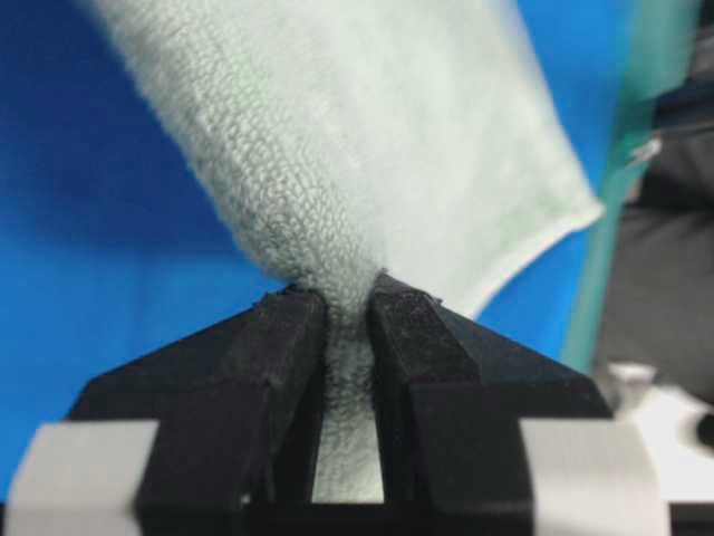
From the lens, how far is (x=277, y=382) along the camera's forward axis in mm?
101

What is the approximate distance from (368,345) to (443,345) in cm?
3.2

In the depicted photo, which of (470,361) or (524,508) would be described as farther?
(470,361)

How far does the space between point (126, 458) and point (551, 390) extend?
52 mm

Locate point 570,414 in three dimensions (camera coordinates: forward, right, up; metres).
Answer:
(0.087, 0.028, -0.019)

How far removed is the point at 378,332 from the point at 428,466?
0.175 feet

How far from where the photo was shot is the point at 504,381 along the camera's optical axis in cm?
9.4

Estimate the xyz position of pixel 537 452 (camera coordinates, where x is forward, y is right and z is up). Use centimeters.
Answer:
(7.9, 2.1, -2.1)

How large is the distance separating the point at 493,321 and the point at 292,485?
0.969 feet

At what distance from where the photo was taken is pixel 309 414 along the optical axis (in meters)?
0.126

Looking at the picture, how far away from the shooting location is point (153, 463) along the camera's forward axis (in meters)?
0.079

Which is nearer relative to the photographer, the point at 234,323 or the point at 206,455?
the point at 206,455

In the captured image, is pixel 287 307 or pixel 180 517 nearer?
pixel 180 517

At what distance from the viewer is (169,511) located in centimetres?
7.3

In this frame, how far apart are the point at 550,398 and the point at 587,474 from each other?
0.62 inches

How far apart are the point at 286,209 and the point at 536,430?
2.63 inches

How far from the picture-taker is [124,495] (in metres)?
0.074

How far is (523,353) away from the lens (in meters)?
0.105

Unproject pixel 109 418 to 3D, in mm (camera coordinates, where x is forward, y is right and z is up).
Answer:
(88, -29, -19)

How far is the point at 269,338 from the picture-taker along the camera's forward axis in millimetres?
112

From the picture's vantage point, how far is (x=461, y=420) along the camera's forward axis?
8.9 cm
